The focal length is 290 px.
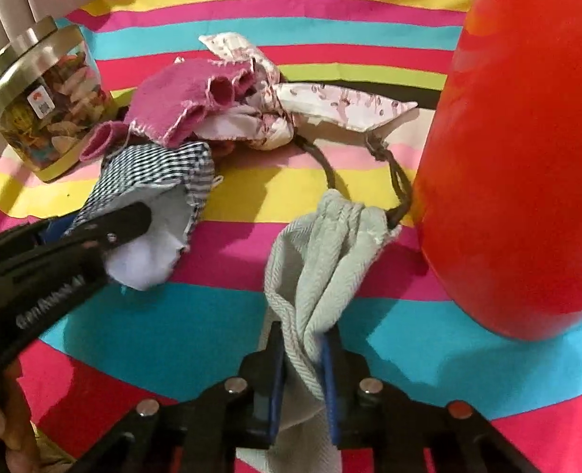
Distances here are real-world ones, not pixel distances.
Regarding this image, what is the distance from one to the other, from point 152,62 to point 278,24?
0.19 metres

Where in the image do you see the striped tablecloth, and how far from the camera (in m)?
(206, 336), 0.142 m

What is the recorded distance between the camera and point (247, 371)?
0.283 ft

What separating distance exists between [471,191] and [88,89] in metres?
0.35

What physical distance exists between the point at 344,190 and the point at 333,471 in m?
0.15

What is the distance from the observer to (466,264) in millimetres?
110

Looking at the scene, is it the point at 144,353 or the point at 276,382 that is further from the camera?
the point at 144,353

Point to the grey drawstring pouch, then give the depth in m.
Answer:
[321, 270], 0.120 m

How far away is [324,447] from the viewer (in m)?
0.10

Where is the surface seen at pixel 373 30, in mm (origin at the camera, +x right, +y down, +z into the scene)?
(107, -283, 318)

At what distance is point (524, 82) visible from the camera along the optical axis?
2.19 inches

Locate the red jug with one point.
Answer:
[553, 147]

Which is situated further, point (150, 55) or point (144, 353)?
point (150, 55)

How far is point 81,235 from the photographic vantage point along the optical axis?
4.03 inches

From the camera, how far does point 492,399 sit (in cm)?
10.2

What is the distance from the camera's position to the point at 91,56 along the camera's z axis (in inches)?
9.10

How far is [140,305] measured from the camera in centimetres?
15.6

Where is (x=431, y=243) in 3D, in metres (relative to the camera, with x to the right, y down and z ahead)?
(0.069, 0.003, 0.132)

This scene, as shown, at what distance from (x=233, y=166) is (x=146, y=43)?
35.8cm

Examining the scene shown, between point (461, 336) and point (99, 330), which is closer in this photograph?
point (461, 336)
